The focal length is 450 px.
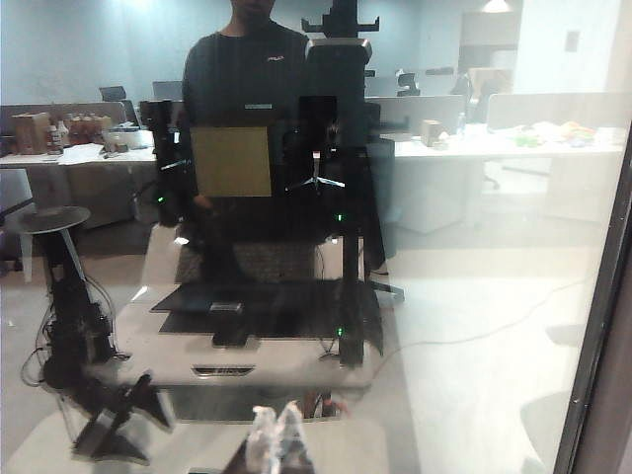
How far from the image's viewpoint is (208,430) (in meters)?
0.929

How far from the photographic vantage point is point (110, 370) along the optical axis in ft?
3.509

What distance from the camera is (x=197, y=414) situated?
974 mm

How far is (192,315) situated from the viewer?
1.214m

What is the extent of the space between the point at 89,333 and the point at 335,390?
591 millimetres

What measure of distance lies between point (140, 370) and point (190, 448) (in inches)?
10.52

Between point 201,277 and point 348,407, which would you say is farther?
point 201,277

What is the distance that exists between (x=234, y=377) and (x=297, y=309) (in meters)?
0.249

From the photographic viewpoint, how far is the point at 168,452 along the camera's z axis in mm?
875

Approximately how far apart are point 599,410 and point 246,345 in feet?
3.005

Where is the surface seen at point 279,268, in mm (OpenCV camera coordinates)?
(-132, 104, 1418)

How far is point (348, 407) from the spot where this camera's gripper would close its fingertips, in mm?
949

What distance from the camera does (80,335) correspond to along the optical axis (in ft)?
3.450

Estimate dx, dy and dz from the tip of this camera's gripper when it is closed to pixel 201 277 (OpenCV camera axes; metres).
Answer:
(-0.370, 0.098, 1.326)

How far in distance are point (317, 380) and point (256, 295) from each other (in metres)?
0.355

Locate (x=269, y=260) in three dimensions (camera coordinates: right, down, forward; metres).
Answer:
(-0.168, 0.079, 1.429)

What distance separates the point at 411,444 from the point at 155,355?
64.0 cm

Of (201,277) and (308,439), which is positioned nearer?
(308,439)

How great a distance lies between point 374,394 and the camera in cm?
100.8

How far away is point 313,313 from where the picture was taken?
1.186m

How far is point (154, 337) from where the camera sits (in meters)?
1.180

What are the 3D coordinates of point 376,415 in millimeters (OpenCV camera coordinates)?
(117, 381, 955)
